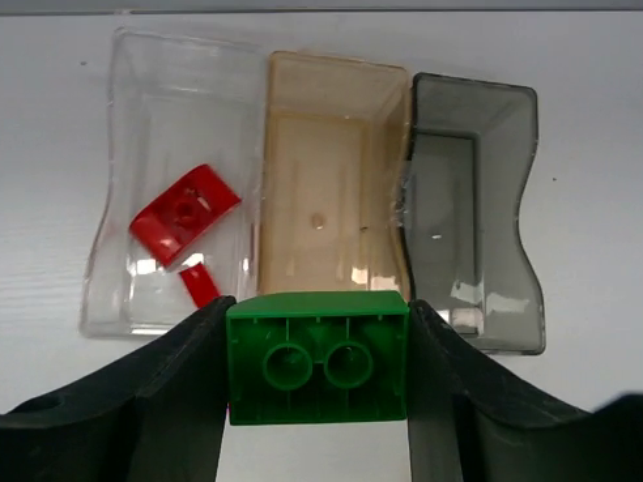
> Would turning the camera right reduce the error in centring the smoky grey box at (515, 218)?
Yes
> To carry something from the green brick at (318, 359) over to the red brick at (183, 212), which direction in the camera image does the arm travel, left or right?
Left
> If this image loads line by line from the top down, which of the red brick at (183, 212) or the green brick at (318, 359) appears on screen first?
The red brick
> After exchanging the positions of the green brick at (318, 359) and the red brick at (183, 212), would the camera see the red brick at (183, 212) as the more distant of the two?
No
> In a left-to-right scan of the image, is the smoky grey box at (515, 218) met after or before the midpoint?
After
